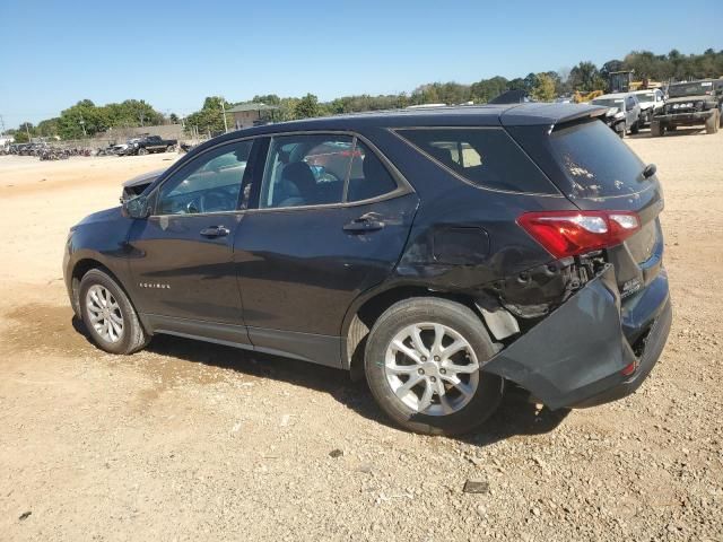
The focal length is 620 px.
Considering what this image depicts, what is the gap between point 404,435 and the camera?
3529 millimetres

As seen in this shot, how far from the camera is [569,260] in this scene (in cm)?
295

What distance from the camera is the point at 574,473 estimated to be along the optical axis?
3.04m

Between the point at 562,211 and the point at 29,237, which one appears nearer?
the point at 562,211

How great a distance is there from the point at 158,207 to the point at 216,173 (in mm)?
525

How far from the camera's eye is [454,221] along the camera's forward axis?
3172 millimetres

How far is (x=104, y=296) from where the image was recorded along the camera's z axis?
507 centimetres

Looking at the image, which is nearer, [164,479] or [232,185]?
[164,479]

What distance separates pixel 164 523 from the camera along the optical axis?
295 cm

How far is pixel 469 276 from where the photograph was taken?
124 inches

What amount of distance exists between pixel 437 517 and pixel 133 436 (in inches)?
78.0

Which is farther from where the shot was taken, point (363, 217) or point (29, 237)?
point (29, 237)

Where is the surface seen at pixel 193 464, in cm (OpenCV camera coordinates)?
(-92, 107, 341)

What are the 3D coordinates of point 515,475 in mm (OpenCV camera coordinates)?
(766, 1019, 3074)

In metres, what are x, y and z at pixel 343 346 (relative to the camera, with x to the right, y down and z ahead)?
(-0.10, 0.45, 3.70)

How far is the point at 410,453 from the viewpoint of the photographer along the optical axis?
3.34m

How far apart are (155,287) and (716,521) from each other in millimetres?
3734

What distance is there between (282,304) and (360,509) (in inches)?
54.9

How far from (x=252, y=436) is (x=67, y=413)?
4.65 feet

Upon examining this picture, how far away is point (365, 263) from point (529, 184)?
966 mm

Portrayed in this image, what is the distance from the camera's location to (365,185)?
3.55 meters

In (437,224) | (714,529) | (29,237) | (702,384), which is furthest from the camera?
(29,237)

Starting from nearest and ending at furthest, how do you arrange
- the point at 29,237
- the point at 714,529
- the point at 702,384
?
the point at 714,529 → the point at 702,384 → the point at 29,237
